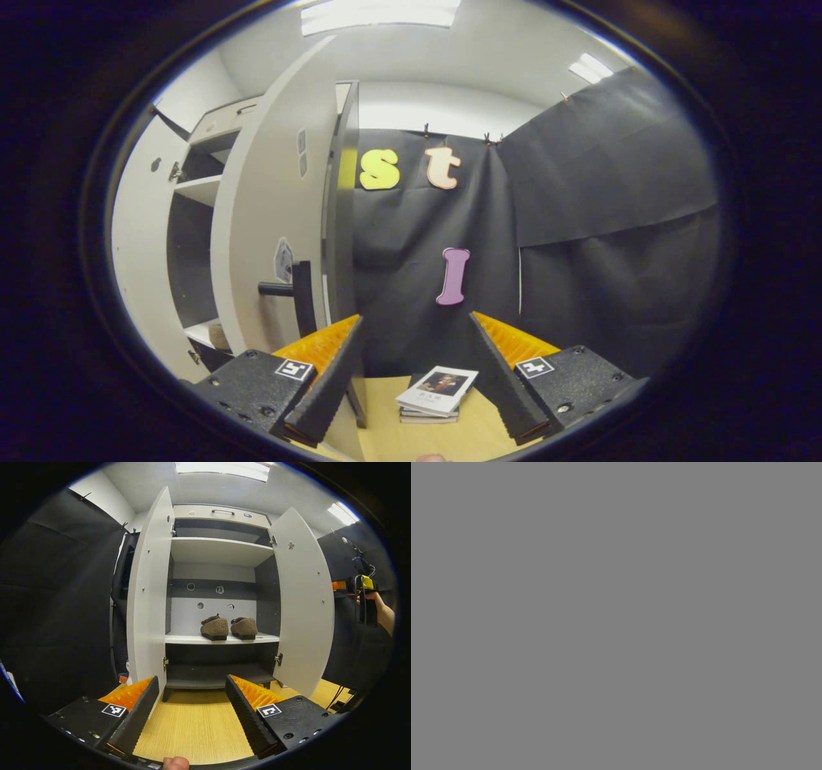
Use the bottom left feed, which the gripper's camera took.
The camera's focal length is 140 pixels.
**Question:** What is the distance between the camera and the white shoe cabinet at (219, 549)? [centimetres] Roughly is fine.
**Answer:** 57 centimeters

**Question:** Taking depth into account, what's the distance between the spot at pixel (244, 632) and the white shoe cabinet at (219, 549)? [centimetres] Roughly is fine.
**Answer:** 43 centimeters

**Question:** Give me the range from the camera to the spot at pixel (170, 656). [centimetres] Roughly is fine.
**Answer:** 73 centimeters

**Question:** Which is further into the scene, the spot at pixel (244, 632) or the spot at pixel (259, 662)?
**Answer:** the spot at pixel (259, 662)

**Question:** Range to the spot at pixel (306, 597)? [centimetres] Roughly is fine.
**Answer:** 35 centimeters

**Question:** How much distance separates the camera from the spot at pixel (158, 530)? [centimetres] Roughly is fine.
**Answer:** 29 centimeters

**Question:** closest to cam between the spot at pixel (219, 541) and the spot at pixel (114, 696)?
**Answer:** the spot at pixel (114, 696)

**Question:** Roughly how far is the spot at pixel (170, 656) from the spot at pixel (259, 662) in the actual scene? [centimetres] Roughly is fine.
**Answer:** 50 centimeters

